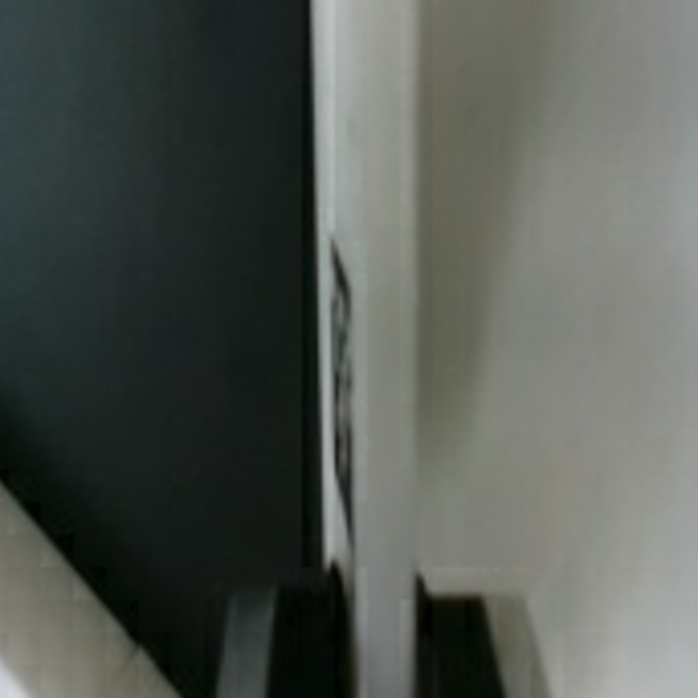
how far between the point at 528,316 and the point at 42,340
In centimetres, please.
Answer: approx. 14.3 centimetres
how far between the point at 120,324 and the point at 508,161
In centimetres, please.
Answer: approx. 12.0 centimetres
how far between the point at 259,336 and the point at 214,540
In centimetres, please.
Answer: approx. 3.7 centimetres
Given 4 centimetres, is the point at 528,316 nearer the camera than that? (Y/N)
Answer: N
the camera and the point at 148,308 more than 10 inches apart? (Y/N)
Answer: N
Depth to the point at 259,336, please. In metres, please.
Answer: approx. 0.168 metres
